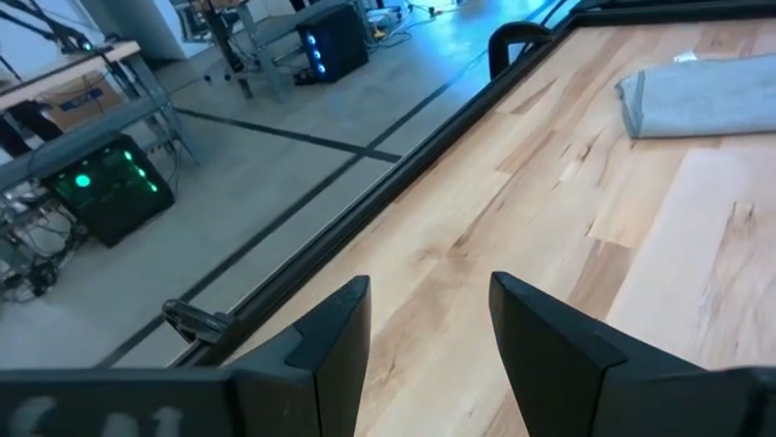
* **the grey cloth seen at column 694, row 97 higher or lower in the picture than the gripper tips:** higher
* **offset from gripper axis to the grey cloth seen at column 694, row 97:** 29.8 cm to the right, then 4.0 cm up
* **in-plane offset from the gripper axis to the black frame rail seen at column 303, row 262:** 9.2 cm to the left, then 10.3 cm down
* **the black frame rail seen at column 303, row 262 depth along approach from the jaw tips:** 23.0 cm
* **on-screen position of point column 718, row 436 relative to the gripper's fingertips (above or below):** below
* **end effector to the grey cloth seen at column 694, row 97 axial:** 32.3 cm
